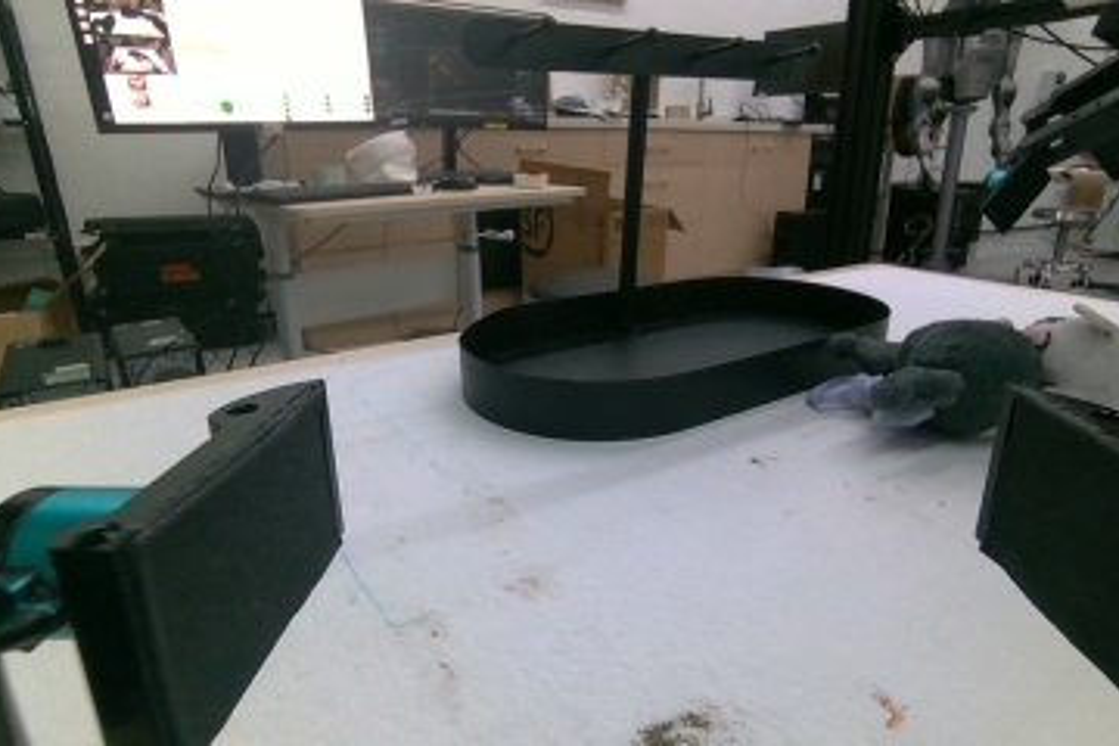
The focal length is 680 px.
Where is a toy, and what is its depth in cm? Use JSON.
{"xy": [930, 380], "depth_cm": 30.0}
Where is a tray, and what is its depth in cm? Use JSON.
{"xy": [607, 365], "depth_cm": 42.0}
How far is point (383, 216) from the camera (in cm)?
142.9
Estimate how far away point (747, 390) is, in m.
0.347
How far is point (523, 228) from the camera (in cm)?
262.1
